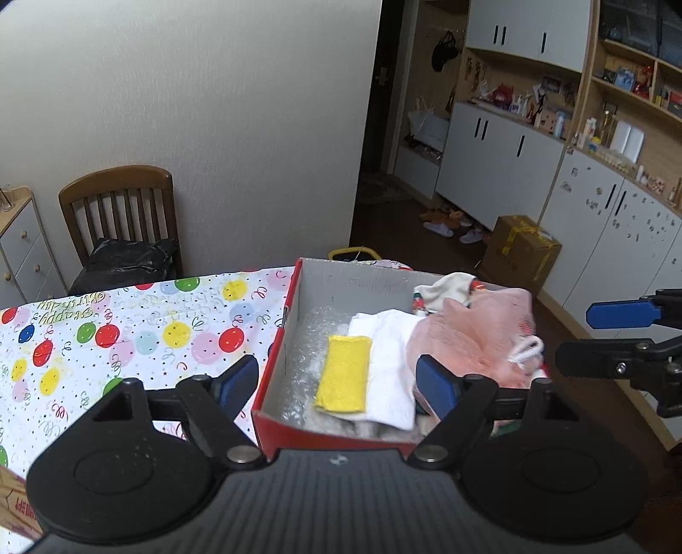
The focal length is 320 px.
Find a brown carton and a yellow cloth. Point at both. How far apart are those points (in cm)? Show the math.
Brown carton: pixel (519, 258), depth ≈ 156.3 cm
Yellow cloth: pixel (342, 391), depth ≈ 25.7 cm
Difference across the image ≈ 103.0 cm
Depth difference = 156.3 - 25.7 = 130.6 cm
Straight-line distance = √(difference across the image² + depth difference²) = √(103.0² + 130.6²) = 166.3 cm
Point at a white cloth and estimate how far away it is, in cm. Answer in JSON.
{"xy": [389, 405], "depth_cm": 24.7}
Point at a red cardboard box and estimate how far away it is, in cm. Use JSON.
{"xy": [354, 287], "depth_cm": 39.3}
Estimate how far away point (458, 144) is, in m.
2.120
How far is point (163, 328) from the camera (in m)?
0.394
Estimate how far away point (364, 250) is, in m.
1.449
